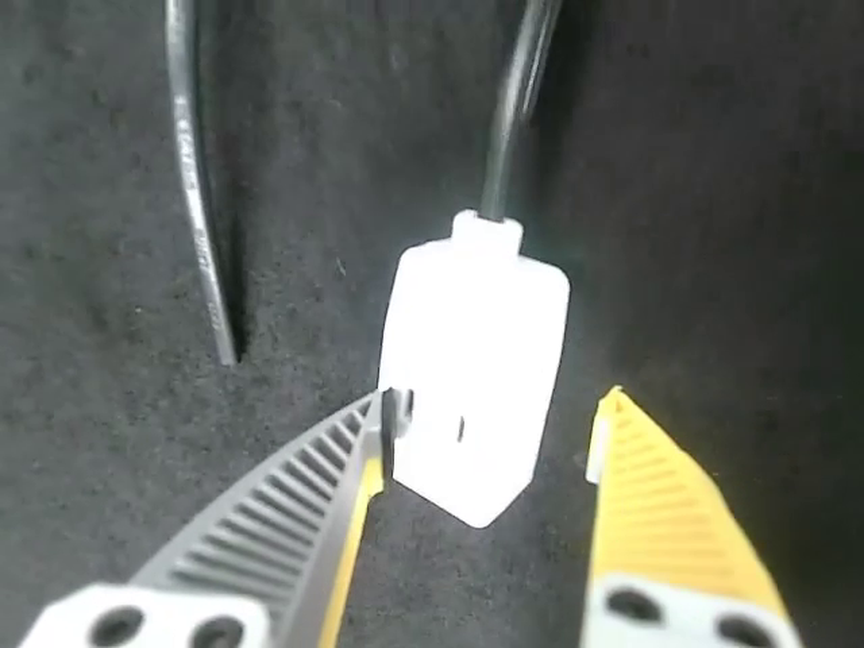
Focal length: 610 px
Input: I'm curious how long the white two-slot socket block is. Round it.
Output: 2 inches.
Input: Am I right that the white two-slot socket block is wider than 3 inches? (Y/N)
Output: N.
